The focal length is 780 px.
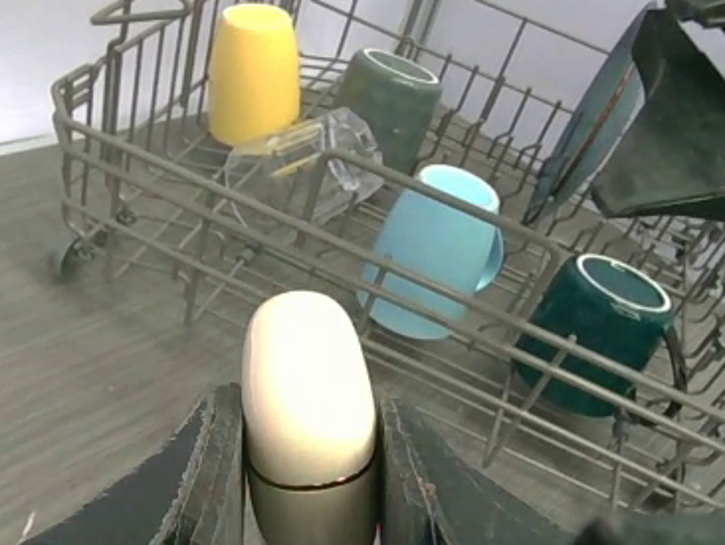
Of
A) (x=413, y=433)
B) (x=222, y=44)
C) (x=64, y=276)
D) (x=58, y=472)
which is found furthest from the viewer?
(x=222, y=44)

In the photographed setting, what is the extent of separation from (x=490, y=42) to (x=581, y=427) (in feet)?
1.769

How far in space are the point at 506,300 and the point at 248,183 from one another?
0.268 metres

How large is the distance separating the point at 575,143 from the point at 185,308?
0.364 m

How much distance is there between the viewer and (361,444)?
0.122 metres

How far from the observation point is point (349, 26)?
916mm

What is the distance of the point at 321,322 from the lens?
0.138 m

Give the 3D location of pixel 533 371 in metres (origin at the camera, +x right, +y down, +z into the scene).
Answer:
(0.119, 0.069, 0.544)

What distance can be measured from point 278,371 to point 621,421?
0.474 meters

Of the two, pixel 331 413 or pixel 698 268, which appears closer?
pixel 331 413

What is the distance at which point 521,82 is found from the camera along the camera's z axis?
0.944 m

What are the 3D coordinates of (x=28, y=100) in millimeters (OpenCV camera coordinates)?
(-299, -154, 692)

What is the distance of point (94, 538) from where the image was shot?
77mm

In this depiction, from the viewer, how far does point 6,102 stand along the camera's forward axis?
678 millimetres

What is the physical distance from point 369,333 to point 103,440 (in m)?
0.219

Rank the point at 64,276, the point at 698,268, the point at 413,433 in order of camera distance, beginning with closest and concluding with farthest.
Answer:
the point at 413,433
the point at 64,276
the point at 698,268

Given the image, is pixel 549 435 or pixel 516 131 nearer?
pixel 549 435

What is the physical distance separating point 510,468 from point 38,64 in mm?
520

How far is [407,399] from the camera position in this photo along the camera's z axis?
0.570 m

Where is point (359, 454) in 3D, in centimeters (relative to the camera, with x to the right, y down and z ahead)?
(-0.1, 2.9, 12.2)

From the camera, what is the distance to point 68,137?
47.1 cm

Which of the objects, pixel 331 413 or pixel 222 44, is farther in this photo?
pixel 222 44

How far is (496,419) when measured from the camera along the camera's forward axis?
1.730 feet
